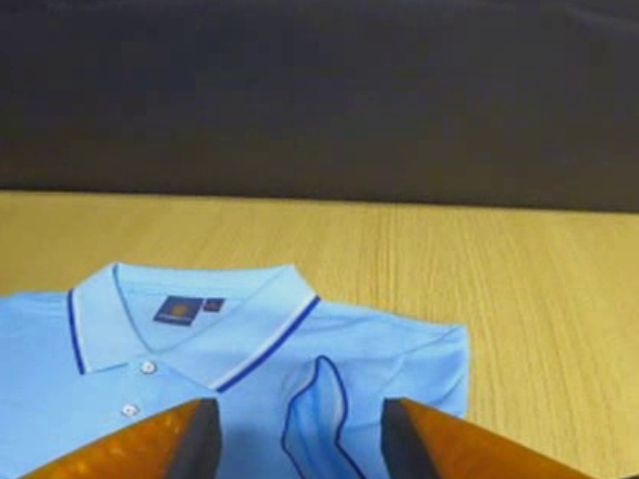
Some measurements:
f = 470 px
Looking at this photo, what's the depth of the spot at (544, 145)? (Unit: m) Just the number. 0.363
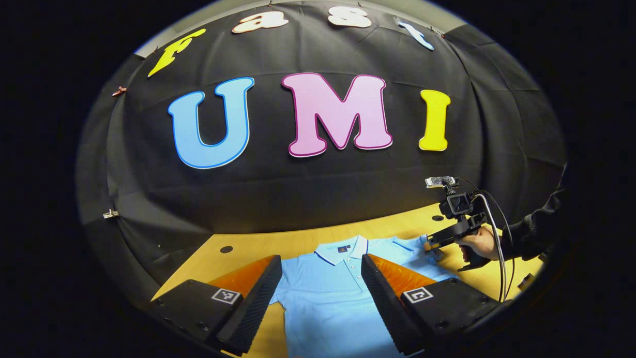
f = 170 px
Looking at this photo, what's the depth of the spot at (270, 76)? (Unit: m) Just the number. 0.415
